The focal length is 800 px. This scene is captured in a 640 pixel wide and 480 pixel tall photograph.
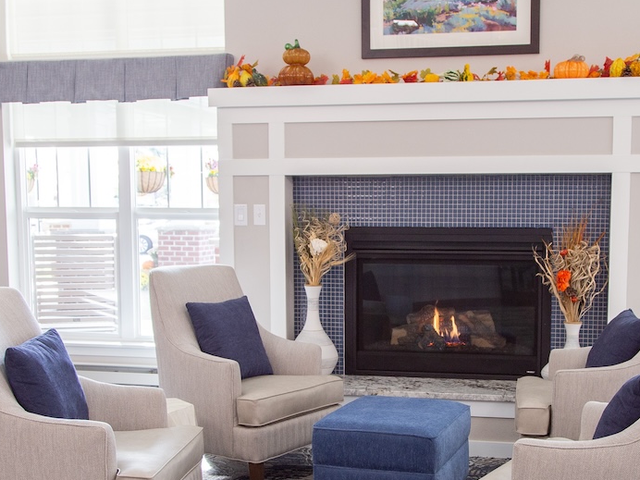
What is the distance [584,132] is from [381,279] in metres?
1.42

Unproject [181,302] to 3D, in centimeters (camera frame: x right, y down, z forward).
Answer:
(-64, 30, 386)

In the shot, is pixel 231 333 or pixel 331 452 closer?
pixel 331 452

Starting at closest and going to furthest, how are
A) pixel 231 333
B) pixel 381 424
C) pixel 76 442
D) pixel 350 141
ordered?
pixel 76 442 → pixel 381 424 → pixel 231 333 → pixel 350 141

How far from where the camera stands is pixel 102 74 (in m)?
5.04

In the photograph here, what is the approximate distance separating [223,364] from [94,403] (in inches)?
26.2

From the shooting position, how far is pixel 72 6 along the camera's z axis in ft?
17.3

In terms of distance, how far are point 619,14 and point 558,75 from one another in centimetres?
53

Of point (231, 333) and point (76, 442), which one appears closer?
point (76, 442)

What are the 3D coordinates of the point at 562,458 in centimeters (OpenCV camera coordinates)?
(64, 58, 202)

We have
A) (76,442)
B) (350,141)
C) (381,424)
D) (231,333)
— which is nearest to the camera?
(76,442)

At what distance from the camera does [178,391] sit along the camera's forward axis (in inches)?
144

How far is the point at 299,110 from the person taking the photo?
4598mm

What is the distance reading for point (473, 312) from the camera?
4.60m

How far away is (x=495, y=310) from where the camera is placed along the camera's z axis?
4.56 m

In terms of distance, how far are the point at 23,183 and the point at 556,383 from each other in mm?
3697

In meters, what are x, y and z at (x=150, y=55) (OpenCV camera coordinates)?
(-1.02, -1.10, 5.12)

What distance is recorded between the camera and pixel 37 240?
213 inches

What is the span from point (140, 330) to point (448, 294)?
2007mm

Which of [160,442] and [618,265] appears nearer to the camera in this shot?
[160,442]

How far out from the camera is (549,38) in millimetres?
4506

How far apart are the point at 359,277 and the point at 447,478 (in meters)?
1.97

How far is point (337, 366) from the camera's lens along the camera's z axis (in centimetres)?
479
